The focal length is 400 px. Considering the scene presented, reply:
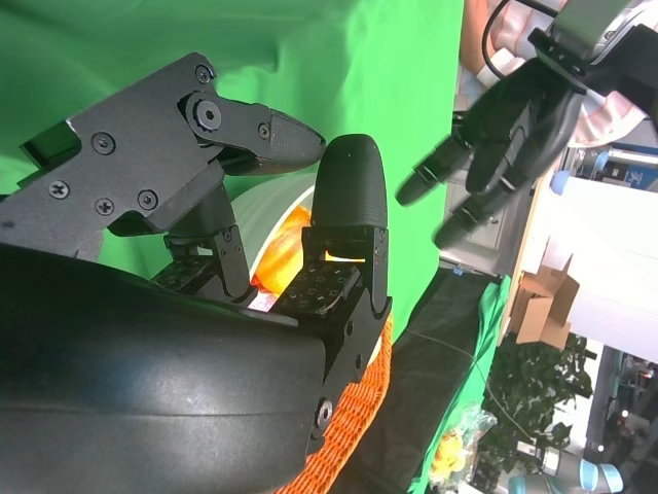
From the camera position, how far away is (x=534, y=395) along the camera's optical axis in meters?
4.241

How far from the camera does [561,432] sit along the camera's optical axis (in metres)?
4.027

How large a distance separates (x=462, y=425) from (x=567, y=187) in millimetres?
1925

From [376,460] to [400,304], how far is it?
0.458 m

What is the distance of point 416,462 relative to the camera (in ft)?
3.161

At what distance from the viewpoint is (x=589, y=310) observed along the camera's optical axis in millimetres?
2669

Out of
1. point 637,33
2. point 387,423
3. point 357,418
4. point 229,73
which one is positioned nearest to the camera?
point 229,73

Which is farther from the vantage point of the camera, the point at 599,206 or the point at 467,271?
the point at 599,206

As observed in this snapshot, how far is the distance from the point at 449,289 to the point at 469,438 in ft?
1.622

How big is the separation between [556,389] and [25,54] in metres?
5.069

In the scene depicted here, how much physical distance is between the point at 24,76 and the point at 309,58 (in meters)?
0.213

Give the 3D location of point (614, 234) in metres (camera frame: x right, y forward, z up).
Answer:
(1.704, 2.396, 0.074)

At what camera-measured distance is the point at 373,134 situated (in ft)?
1.566

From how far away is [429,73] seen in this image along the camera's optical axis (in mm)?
555

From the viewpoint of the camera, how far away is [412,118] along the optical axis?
559mm

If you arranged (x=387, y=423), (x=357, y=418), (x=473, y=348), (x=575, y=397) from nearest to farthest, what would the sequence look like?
(x=357, y=418) → (x=387, y=423) → (x=473, y=348) → (x=575, y=397)

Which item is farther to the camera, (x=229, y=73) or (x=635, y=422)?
(x=635, y=422)

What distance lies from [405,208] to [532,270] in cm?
215.3

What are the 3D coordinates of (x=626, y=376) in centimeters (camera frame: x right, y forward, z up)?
(344.7, 463.7, -152.8)

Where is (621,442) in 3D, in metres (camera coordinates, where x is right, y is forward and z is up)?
(3.381, 4.633, -2.301)

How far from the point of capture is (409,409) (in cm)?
107.0

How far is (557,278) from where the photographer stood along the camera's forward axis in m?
2.551

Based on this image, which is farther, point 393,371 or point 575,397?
point 575,397
